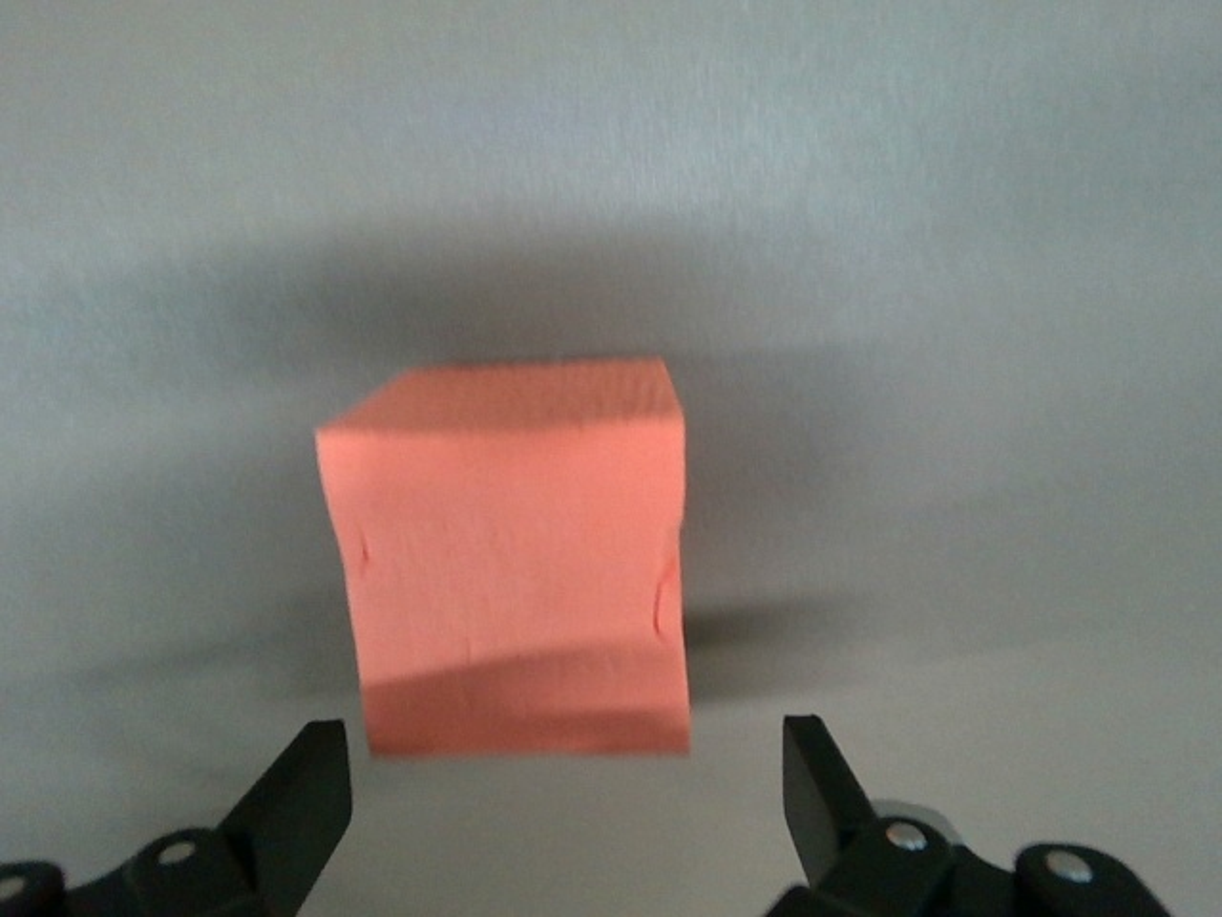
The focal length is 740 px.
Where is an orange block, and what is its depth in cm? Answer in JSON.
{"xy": [506, 497], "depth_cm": 12.5}
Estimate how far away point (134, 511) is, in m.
0.181
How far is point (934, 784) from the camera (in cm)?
20.2
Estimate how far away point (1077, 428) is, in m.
0.173
